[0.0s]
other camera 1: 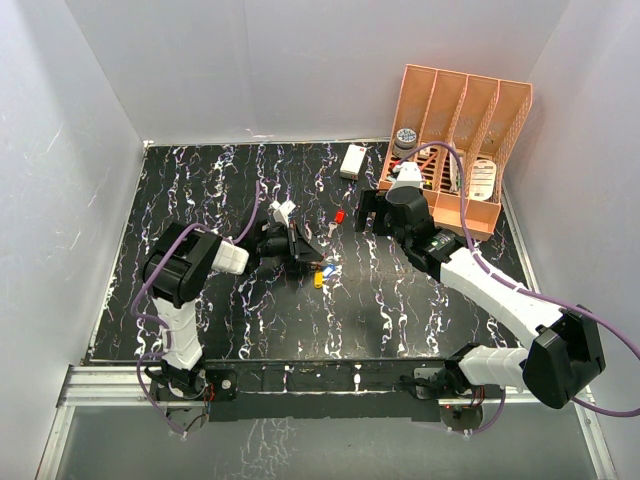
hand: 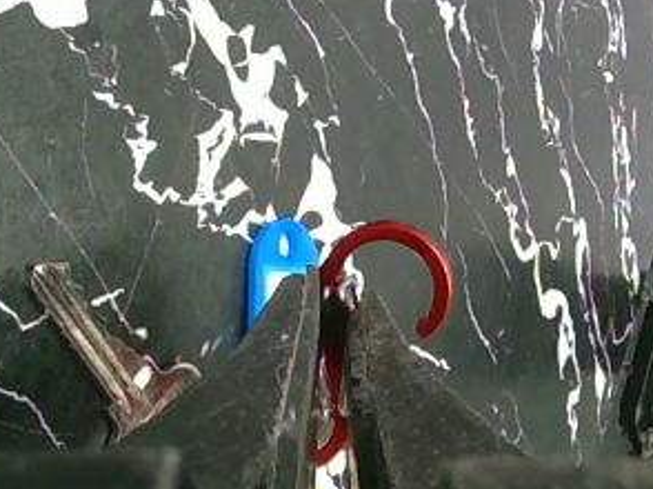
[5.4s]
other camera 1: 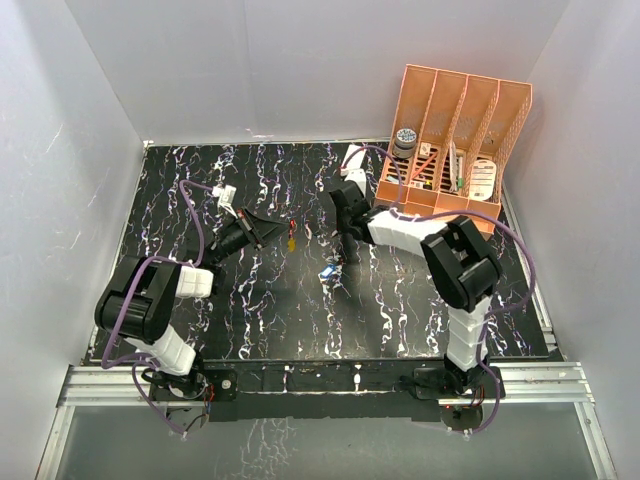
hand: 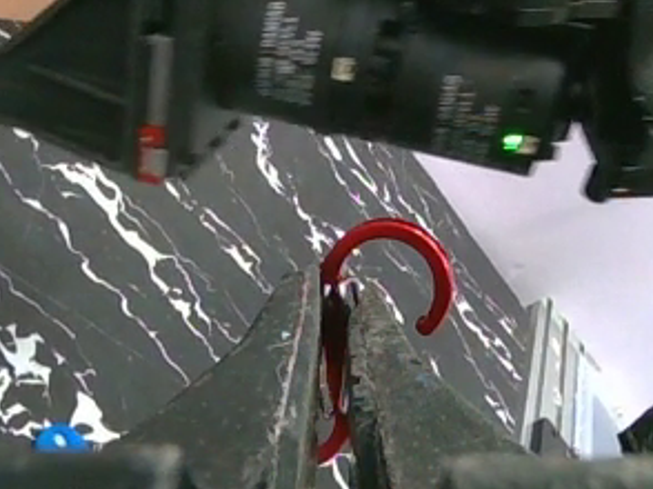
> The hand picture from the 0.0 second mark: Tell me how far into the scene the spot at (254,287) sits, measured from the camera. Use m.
0.178m
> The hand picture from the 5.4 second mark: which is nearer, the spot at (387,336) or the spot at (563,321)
the spot at (387,336)
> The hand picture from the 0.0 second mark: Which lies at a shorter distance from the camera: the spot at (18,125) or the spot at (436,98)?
the spot at (18,125)
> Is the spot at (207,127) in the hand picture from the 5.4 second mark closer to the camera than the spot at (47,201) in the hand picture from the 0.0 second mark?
no
